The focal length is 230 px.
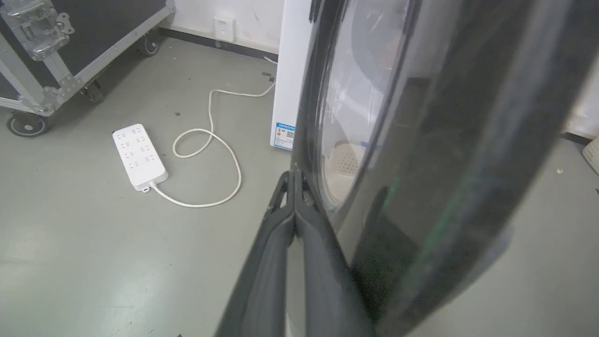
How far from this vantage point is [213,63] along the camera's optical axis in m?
1.055

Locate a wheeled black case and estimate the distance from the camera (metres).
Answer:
(70,46), 0.613 metres

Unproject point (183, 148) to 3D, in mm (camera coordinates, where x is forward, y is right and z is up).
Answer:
(757, -378, 49)

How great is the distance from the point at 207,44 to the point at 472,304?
144.6 cm

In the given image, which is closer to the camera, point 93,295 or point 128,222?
point 93,295

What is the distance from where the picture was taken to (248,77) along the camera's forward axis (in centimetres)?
102.6

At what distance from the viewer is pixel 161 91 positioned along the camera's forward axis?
91.0 cm

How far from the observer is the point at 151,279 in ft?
1.730

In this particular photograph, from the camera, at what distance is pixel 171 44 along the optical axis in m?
1.110

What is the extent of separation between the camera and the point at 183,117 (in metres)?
0.839

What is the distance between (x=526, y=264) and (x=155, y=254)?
1.078 meters

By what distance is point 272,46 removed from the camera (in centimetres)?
107.0

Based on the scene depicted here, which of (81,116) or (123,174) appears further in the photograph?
(81,116)

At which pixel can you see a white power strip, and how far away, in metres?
(138, 157), 0.684 metres

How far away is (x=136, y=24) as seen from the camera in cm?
83.6

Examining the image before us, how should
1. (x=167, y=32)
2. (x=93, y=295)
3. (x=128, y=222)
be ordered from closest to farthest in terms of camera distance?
(x=93, y=295)
(x=128, y=222)
(x=167, y=32)

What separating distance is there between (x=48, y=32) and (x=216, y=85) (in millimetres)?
518

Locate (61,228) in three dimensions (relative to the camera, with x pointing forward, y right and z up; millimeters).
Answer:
(563, -609, -166)

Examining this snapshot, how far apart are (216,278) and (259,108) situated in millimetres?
617

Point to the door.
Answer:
(444,141)
